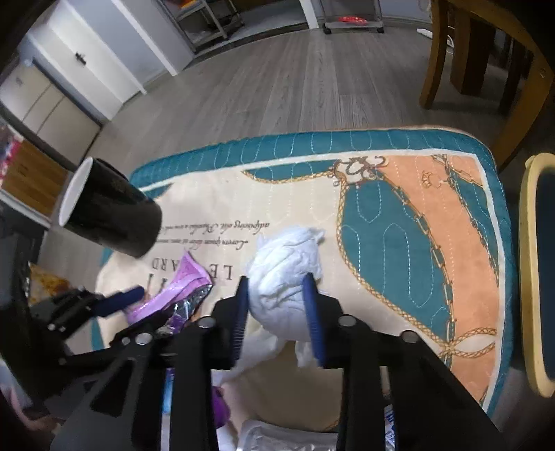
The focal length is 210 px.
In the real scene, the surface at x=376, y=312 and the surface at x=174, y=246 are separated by 20.0 centimeters, point to point.
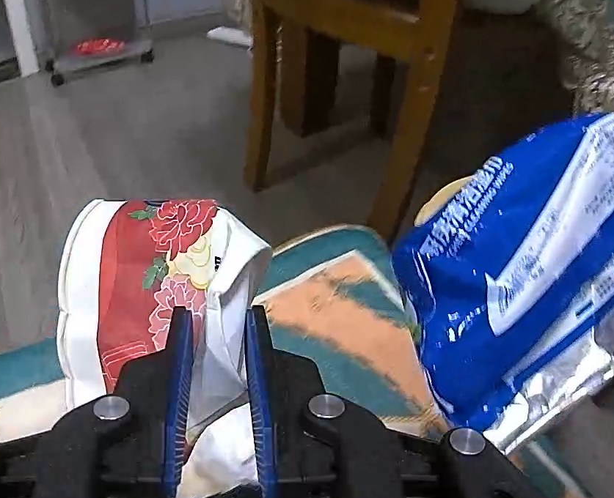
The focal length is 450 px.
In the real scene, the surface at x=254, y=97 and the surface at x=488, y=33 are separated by 42.8 centimeters, point to point.
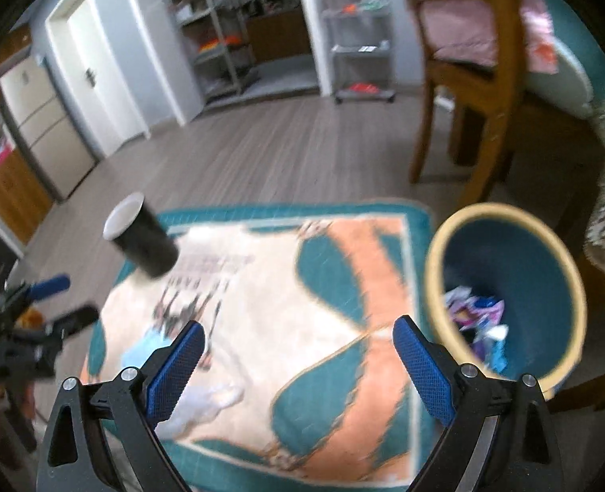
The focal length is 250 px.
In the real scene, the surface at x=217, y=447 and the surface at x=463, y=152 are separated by 99.6 centimeters, point to point.
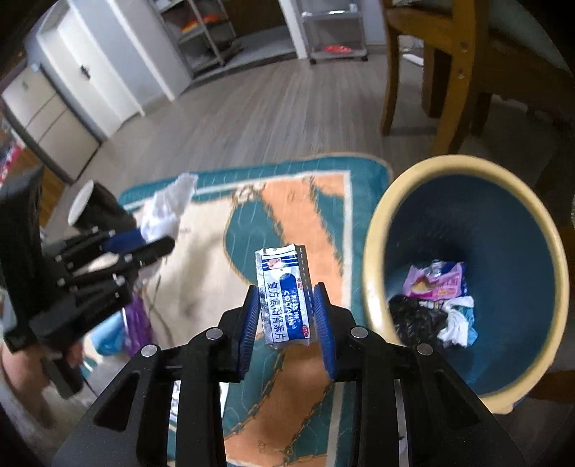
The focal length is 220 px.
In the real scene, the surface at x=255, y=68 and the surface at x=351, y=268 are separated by 160.5 centimeters, point to point.
